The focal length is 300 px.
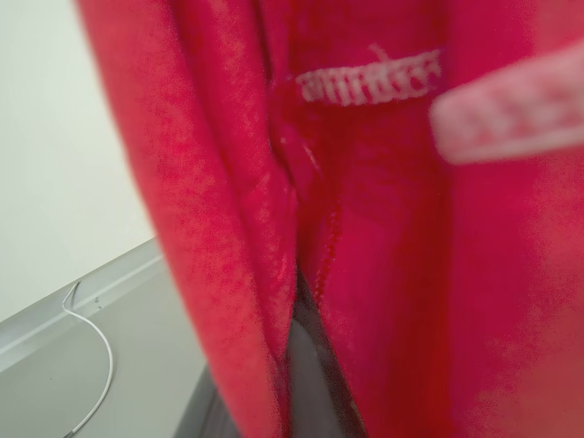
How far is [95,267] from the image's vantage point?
1.933ft

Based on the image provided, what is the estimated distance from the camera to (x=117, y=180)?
1.849 feet

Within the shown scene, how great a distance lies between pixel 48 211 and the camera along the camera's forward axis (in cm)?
50.0

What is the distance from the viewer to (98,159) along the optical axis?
53.7cm

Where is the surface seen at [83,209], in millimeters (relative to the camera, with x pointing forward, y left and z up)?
(544, 398, 19)

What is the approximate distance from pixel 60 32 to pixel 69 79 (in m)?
0.070

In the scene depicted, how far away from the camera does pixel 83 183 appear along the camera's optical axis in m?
0.531

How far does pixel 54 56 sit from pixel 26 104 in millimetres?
89

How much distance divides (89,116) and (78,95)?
0.114ft

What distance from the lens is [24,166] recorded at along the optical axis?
1.515 feet

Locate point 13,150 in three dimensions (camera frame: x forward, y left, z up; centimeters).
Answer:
(44.8, 44.5, 11.1)

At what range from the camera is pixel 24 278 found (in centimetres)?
48.6

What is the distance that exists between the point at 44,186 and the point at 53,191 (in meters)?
0.016

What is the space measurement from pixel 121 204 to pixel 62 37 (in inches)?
11.30

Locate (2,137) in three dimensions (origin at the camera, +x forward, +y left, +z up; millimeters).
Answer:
(435, 452, 129)

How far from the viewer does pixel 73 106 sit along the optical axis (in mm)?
492

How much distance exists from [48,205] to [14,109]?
0.160 metres

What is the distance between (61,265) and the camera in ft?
1.748
